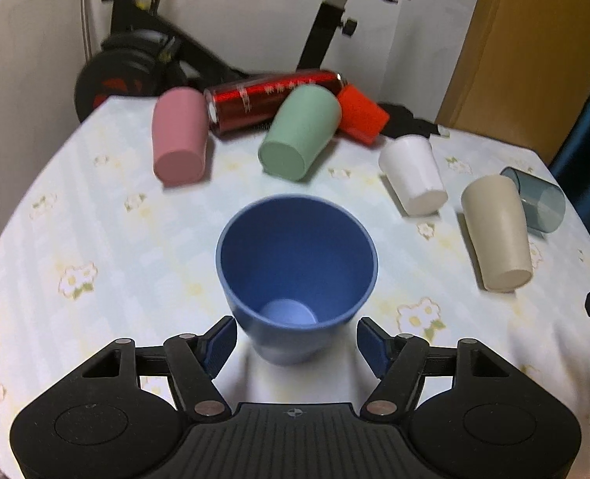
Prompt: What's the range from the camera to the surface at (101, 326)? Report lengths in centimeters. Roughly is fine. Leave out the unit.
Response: 19

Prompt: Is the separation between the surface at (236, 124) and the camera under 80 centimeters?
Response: Yes.

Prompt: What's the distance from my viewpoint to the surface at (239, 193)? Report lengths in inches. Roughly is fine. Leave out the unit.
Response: 11

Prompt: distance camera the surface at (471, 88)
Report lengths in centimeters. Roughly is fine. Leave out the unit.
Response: 40

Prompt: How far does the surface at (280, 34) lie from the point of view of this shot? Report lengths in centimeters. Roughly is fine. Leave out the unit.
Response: 83

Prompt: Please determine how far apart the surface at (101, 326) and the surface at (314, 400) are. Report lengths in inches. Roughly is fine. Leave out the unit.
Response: 7

